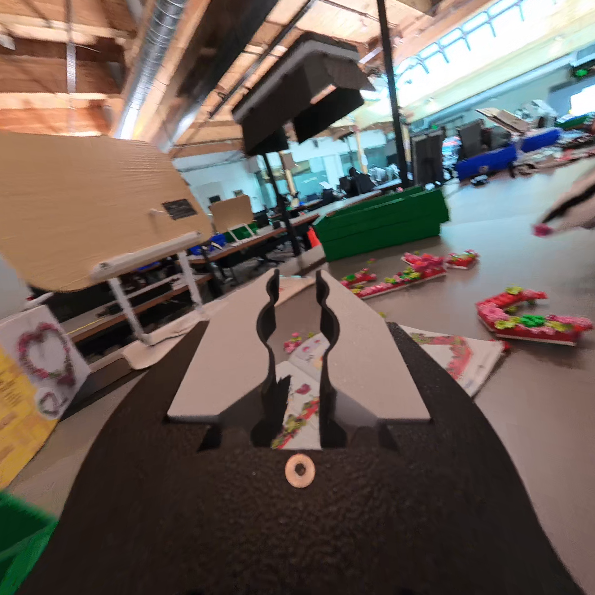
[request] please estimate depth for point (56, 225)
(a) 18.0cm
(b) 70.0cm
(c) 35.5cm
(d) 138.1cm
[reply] c
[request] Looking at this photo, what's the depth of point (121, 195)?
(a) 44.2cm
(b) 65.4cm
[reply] a
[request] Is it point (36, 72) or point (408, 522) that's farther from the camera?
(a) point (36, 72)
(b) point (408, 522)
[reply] a
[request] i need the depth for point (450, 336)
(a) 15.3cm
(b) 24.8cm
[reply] b
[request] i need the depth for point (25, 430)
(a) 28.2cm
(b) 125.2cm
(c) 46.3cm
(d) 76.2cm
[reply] a
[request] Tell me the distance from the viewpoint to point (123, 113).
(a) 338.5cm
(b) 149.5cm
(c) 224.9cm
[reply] a
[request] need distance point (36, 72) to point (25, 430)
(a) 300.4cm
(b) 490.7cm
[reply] b
